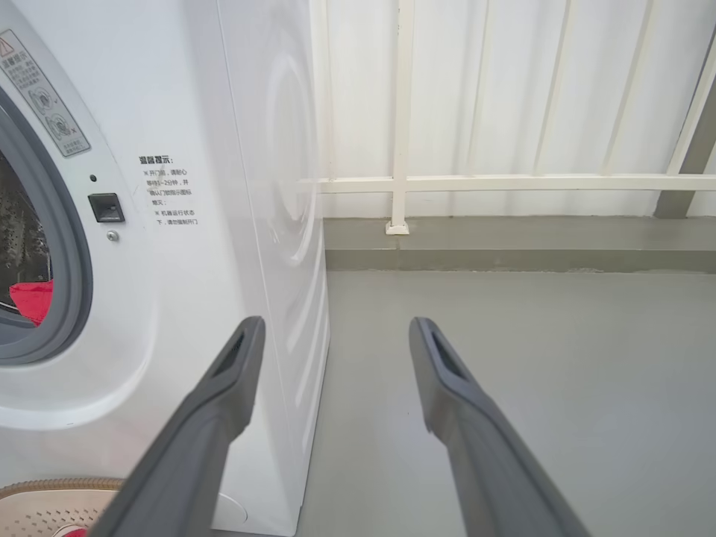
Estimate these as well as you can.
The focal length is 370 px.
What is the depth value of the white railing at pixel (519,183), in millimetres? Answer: 1158 mm
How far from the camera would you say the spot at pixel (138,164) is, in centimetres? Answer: 22.4 cm
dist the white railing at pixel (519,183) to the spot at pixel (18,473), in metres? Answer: 1.295 m
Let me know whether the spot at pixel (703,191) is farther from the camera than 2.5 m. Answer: no
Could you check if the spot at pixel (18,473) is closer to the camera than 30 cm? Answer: no
